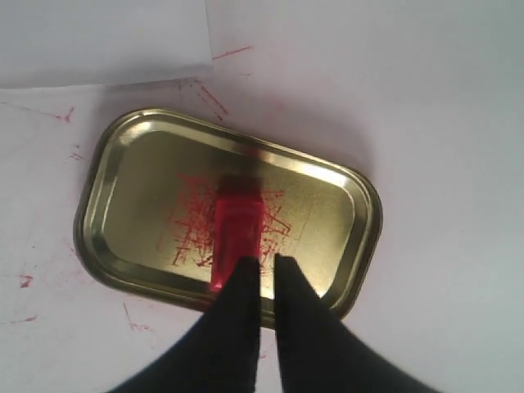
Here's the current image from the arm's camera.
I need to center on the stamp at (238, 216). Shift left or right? Left
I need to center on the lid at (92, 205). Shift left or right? Left
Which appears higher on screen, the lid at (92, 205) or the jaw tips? The lid at (92, 205)
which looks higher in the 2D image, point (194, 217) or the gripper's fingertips Point (194, 217)
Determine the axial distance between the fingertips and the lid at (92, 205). 2.4 in
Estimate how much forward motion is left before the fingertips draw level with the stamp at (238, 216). 2.1 in
